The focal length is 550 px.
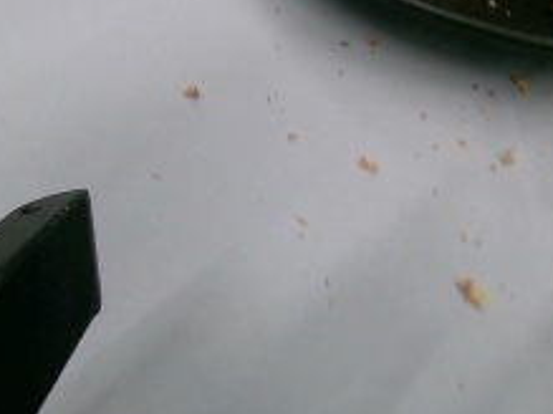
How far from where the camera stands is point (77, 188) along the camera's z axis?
142mm

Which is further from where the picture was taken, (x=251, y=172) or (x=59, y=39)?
(x=59, y=39)

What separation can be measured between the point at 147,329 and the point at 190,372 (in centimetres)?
1.4

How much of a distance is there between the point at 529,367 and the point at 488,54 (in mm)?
96

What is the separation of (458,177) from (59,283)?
105 mm

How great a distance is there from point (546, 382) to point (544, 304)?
1.8 centimetres

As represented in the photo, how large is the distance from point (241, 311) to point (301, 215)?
0.029 metres

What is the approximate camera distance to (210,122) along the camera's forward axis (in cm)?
15.3

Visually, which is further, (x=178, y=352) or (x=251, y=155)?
(x=251, y=155)

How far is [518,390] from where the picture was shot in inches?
4.70

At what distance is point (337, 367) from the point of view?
121 mm

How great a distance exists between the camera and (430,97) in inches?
6.27

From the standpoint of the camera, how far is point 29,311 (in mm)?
74

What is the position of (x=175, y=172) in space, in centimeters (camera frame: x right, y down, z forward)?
(-2.7, -0.9, 14.5)

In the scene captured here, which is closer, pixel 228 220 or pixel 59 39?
pixel 228 220

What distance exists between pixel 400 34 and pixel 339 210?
0.224 ft

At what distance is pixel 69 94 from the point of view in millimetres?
157

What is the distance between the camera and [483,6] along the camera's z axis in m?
0.153

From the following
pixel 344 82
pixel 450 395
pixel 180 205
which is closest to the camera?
pixel 450 395

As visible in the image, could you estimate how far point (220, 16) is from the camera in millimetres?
174

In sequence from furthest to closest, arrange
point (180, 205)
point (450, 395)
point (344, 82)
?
point (344, 82)
point (180, 205)
point (450, 395)

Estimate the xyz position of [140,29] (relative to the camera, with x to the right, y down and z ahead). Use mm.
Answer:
(-43, -56, 171)

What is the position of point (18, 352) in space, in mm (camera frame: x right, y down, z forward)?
(-34, 19, 72)
